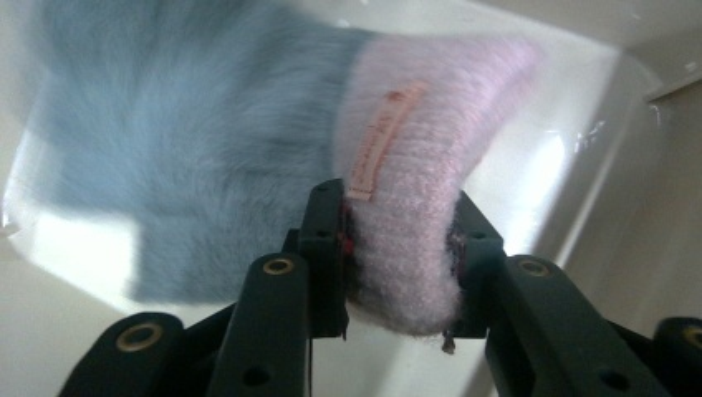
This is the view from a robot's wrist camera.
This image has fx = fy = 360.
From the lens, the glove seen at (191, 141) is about 13.7 cm away.
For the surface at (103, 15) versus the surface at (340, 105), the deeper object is the surface at (103, 15).
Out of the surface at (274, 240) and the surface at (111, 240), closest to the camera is the surface at (274, 240).
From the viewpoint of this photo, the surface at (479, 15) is 13.5 cm away.
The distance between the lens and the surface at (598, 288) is 12.8 cm.
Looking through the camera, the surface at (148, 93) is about 14.2 cm away.
